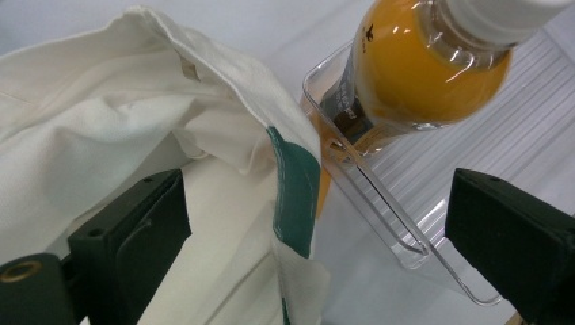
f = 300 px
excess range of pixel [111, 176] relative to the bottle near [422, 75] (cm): 6
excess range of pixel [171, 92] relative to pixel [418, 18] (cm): 7
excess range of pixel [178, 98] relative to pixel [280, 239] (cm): 4
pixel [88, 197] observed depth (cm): 16
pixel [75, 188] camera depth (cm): 15
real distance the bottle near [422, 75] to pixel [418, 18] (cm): 2
